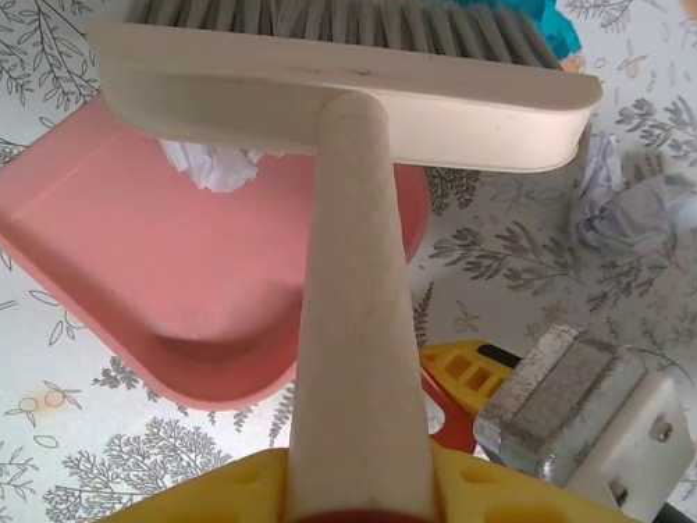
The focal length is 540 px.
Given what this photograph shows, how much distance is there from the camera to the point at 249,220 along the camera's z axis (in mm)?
232

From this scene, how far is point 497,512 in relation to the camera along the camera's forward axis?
0.223 ft

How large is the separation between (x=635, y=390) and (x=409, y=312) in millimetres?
66

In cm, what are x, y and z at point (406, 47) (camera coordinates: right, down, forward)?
(2.0, -7.3, 18.8)

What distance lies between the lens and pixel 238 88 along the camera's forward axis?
0.151 m

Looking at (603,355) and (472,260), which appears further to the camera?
(472,260)

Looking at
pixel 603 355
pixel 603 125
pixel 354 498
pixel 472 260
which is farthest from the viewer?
pixel 603 125

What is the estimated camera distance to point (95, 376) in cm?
21.4

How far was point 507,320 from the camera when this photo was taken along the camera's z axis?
0.978 feet

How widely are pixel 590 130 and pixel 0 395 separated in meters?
0.313

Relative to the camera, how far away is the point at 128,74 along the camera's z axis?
0.151 meters

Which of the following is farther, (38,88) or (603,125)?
(603,125)

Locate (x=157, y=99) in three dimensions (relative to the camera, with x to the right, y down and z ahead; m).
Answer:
(-0.054, -0.046, 0.154)

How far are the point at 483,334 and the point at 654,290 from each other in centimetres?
13.7

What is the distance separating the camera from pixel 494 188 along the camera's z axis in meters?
0.283

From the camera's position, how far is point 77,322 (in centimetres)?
20.9

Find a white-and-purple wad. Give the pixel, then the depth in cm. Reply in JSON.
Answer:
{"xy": [637, 209], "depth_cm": 29.4}

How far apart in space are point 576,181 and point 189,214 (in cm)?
21.3
